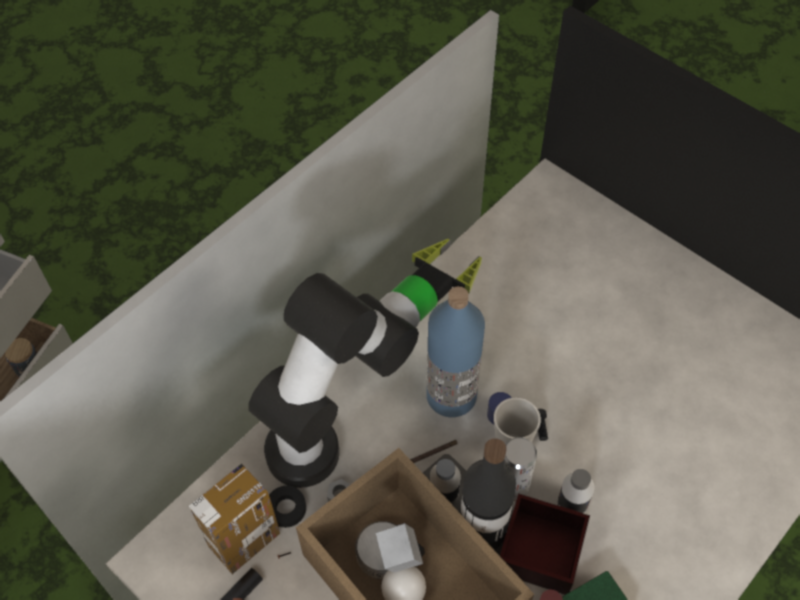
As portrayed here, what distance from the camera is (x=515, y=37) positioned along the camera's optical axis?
3476 mm

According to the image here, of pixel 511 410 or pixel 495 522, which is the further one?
pixel 511 410

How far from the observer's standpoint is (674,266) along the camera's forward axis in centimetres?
190.7

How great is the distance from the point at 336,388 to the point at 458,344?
12.46 inches

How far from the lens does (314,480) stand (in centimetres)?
165.2

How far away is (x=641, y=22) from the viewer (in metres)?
3.51

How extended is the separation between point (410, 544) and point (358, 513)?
0.568 ft

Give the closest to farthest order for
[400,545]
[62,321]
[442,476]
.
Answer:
[400,545] < [442,476] < [62,321]

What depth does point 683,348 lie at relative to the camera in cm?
180.9

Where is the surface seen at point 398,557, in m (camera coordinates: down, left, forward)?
(0.369, 0.002, 1.458)

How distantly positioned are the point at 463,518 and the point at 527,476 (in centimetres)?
13.2

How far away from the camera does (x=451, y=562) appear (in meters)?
1.59

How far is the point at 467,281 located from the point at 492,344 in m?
0.16

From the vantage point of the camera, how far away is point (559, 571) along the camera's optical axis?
1584 mm

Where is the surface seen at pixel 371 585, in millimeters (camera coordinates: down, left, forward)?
(443, 44, 1576)

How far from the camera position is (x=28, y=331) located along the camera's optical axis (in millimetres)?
2602

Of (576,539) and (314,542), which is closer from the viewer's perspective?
(314,542)
